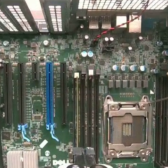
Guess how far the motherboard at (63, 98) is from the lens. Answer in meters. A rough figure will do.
I'd say 0.27 m.
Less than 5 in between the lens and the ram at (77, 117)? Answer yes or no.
No
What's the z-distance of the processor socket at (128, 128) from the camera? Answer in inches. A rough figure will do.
I'd estimate 11 in.
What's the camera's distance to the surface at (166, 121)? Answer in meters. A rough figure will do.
Around 0.29 m.
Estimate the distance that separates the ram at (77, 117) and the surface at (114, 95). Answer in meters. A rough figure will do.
Best guess: 0.07 m.
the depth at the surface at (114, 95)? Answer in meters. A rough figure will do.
0.29 m, roughly.
